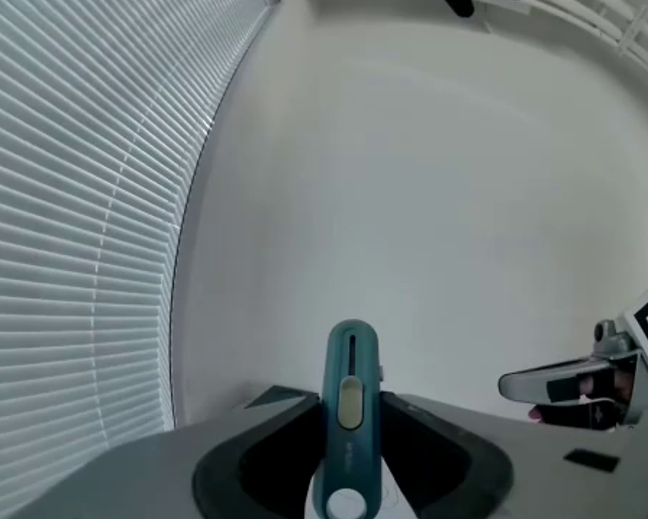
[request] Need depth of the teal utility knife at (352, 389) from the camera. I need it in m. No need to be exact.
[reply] The camera is 0.10 m from the teal utility knife at (352, 389).
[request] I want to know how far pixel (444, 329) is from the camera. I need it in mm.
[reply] It's about 530 mm away.
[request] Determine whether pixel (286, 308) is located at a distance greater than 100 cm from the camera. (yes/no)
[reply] no
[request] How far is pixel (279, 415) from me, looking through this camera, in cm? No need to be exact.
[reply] Roughly 7 cm from the viewpoint.
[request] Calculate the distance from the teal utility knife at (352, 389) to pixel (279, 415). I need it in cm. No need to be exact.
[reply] It's about 5 cm.
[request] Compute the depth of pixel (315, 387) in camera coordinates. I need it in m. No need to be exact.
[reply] That's 0.57 m.
